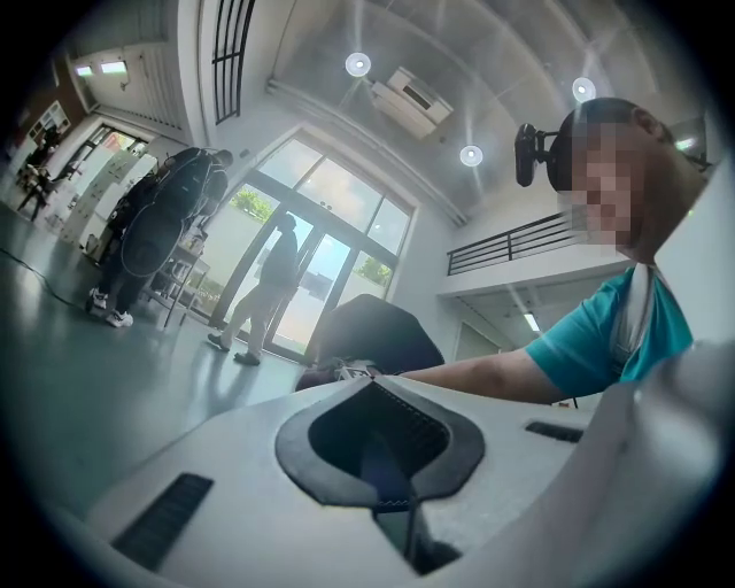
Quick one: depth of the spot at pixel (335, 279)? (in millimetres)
3237
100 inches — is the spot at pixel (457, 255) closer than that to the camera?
no
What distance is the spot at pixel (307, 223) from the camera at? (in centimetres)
309.7
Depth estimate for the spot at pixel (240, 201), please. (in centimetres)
251.6
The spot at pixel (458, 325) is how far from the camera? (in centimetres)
444.8
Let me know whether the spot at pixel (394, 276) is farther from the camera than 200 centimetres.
yes
